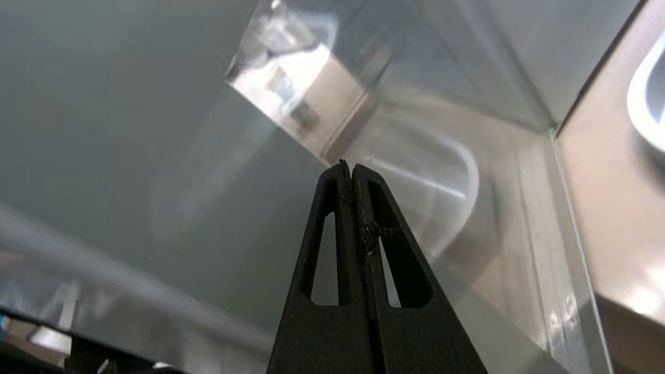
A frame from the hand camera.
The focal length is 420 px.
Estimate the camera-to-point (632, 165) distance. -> 0.453 meters
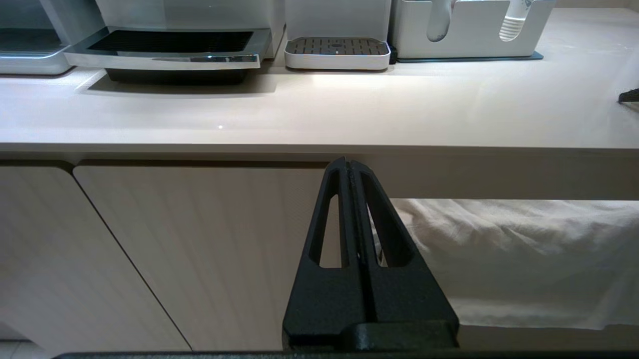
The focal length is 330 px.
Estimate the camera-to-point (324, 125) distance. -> 0.450 meters
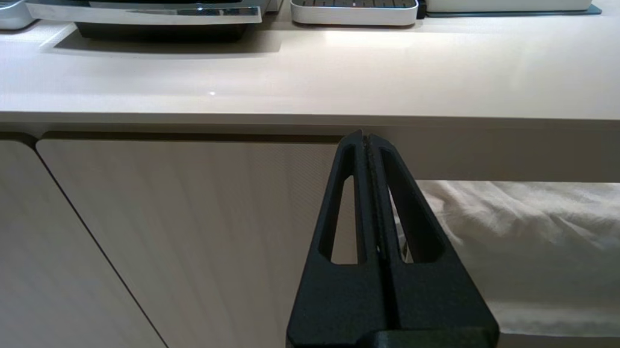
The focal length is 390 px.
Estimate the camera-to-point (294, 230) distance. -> 0.548 meters
